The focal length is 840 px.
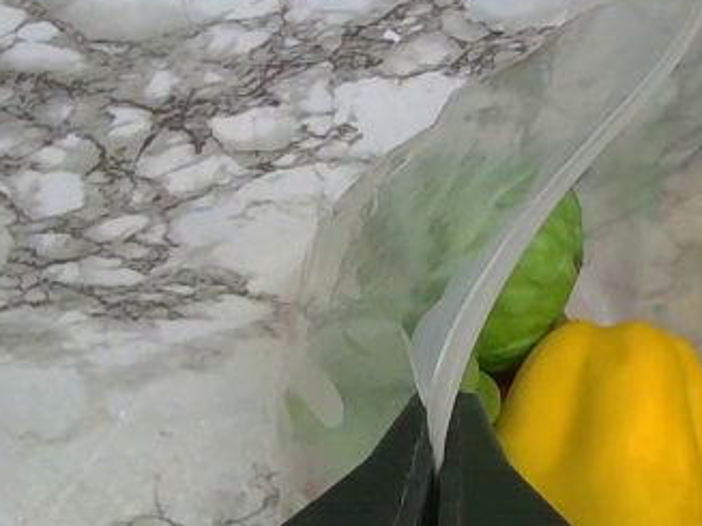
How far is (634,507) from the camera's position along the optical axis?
0.209 meters

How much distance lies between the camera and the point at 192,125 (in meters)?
0.408

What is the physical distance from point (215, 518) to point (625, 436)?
0.645 ft

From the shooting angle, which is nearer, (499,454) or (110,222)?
(499,454)

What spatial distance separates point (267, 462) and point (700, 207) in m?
0.240

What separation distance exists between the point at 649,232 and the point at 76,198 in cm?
26.5

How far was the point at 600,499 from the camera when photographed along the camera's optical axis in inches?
8.38

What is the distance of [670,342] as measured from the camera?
0.238 metres

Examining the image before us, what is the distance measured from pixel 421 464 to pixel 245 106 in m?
0.326

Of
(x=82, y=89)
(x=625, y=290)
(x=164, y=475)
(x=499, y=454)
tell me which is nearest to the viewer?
(x=499, y=454)

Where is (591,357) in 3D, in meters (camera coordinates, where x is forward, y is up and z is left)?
(0.236, -0.027, -0.070)

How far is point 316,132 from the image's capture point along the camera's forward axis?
1.341 feet

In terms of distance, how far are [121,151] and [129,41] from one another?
0.056m

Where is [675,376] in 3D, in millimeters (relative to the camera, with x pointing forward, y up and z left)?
(231, -33, -93)

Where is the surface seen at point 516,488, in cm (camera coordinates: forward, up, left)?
(9.5, -2.6, -1.9)

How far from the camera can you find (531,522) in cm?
8.4

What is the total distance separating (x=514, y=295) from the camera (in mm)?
243

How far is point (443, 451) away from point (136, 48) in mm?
351

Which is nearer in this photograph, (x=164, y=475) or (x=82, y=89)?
(x=164, y=475)

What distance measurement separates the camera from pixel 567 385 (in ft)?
0.773

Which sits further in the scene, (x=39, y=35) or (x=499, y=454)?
(x=39, y=35)

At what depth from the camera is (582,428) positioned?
0.225 m

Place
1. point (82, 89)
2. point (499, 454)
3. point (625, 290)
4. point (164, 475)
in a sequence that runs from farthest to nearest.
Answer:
point (82, 89)
point (625, 290)
point (164, 475)
point (499, 454)
